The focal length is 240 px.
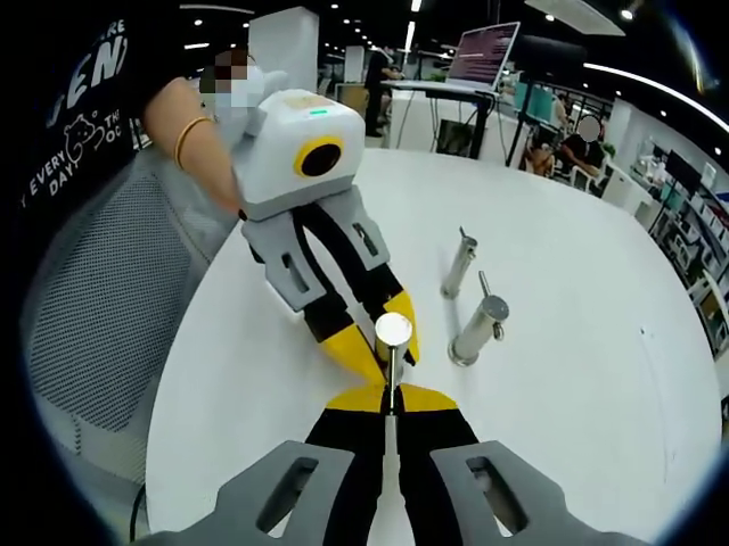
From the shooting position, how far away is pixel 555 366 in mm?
169

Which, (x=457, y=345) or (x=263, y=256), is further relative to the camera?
(x=457, y=345)

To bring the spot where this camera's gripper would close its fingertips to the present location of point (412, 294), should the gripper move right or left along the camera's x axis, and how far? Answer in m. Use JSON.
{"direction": "right", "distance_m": 0.026}

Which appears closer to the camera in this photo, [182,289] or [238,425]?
[238,425]

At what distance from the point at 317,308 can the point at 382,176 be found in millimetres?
319

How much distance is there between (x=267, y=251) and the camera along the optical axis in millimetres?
126

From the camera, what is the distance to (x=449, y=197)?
35.1cm

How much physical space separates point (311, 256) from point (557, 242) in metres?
0.36

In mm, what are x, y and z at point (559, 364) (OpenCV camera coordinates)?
(169, 83, 170)

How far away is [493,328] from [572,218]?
16.94 inches

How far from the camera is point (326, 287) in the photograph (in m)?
0.14

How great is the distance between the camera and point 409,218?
0.30 meters

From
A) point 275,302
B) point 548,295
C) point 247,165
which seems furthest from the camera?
point 548,295

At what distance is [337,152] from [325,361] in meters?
0.14

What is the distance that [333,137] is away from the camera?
10.0 cm

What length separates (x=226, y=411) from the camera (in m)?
0.13

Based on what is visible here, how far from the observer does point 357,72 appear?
339.6cm

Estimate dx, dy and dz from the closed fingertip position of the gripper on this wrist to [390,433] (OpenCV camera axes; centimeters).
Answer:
(0.2, 4.4, 1.2)

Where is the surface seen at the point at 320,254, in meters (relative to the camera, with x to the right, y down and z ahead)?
(-0.063, -0.025, 0.249)

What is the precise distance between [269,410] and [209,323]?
0.10 meters

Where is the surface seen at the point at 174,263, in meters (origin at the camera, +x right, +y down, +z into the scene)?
(-0.248, -0.017, 0.211)

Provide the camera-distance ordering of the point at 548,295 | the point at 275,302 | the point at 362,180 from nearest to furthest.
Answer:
the point at 275,302 → the point at 548,295 → the point at 362,180

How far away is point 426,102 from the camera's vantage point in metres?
1.47

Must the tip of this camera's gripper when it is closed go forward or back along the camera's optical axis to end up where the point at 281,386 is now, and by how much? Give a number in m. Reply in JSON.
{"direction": "forward", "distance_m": 0.028}

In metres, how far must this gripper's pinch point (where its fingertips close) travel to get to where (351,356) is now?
0.03

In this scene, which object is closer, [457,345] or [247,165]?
[247,165]

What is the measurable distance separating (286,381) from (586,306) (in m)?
0.33
